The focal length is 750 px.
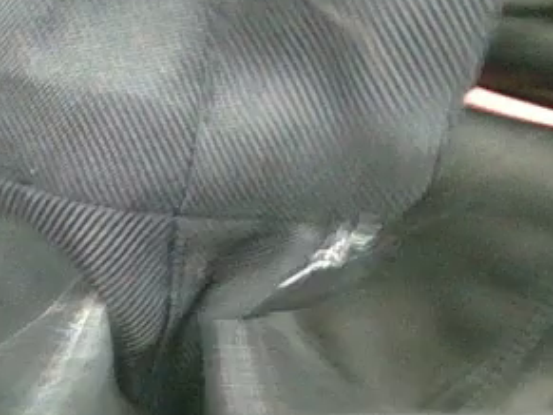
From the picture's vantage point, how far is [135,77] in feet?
0.35

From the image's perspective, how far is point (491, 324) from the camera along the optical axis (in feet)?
0.62

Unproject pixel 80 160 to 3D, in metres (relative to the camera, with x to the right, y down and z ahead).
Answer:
(-0.029, -0.007, 0.109)

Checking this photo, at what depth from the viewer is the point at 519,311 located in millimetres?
186

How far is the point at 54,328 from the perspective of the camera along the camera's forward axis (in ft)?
0.34

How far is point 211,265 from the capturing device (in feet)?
0.38

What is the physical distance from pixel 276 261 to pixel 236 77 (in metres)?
0.03

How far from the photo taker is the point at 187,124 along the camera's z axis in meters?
0.11

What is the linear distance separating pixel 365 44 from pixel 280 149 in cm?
1.9

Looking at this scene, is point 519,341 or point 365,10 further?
point 519,341

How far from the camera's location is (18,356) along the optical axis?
9.4cm

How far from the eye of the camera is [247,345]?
99 millimetres

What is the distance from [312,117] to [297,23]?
0.01m

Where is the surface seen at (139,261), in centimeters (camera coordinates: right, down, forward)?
(-2.0, 0.8, 11.0)

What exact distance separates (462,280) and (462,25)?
9.2 cm

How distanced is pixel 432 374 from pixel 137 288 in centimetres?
10.4

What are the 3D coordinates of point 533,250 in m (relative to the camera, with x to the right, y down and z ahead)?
(0.059, 0.010, 0.180)

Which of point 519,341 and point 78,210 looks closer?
point 78,210

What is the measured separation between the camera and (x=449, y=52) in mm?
109

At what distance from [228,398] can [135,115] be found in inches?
1.76
